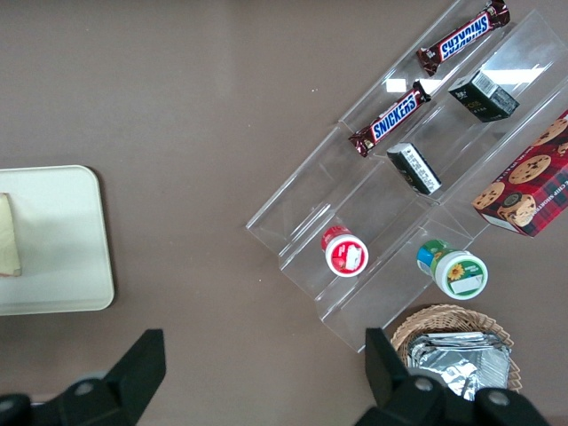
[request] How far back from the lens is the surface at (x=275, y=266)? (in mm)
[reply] About 611 millimetres from the camera.
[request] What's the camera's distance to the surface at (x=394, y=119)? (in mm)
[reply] It's roughly 479 millimetres from the lens.
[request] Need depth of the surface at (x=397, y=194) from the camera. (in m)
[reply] Around 0.587 metres.
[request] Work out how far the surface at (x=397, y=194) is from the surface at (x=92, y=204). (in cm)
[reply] I get 51.0 centimetres.
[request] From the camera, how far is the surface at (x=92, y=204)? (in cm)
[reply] About 59.4 centimetres from the camera.
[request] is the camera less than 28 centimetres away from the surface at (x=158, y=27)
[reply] no
